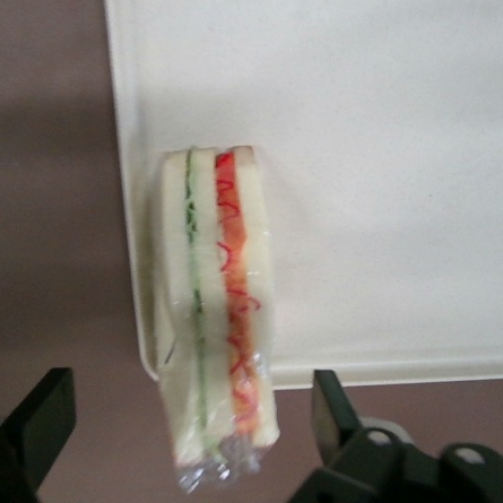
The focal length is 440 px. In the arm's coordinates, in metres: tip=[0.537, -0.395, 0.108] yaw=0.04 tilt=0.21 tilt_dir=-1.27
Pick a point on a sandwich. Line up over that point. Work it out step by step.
Sandwich: at (213, 311)
Going straight down, the gripper lands at: (197, 328)
Error right in the image ≈ 0.008 m
Error up in the image ≈ 0.005 m
Image right, in the arm's axes = (cos(yaw), sin(yaw)) = (cos(0.04), sin(0.04)) = (0.999, 0.040)
Image up, in the arm's axes = (-sin(yaw), cos(yaw)) = (-0.040, 0.999)
Move = error right · image right + error up · image up = 0.008 · (0.999, 0.040) + 0.005 · (-0.040, 0.999) = (0.008, 0.005) m
Target = tip + move = (0.537, -0.395) + (0.008, 0.005) = (0.545, -0.390) m
Length of the move = √(0.008² + 0.005²) = 0.009 m
Lined up already (within 0.02 m)? 0.009 < 0.02, so yes
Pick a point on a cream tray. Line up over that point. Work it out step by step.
Cream tray: at (407, 130)
Going straight down, the gripper lands at: (197, 328)
Error right in the image ≈ 0.118 m
Error up in the image ≈ 0.075 m
Image right, in the arm's axes = (cos(yaw), sin(yaw)) = (cos(0.04), sin(0.04)) = (0.999, 0.040)
Image up, in the arm's axes = (-sin(yaw), cos(yaw)) = (-0.040, 0.999)
Move = error right · image right + error up · image up = 0.118 · (0.999, 0.040) + 0.075 · (-0.040, 0.999) = (0.115, 0.080) m
Target = tip + move = (0.537, -0.395) + (0.115, 0.080) = (0.652, -0.315) m
Length of the move = √(0.115² + 0.080²) = 0.140 m
Lined up already (within 0.02 m)? 0.140 ≥ 0.02, so no
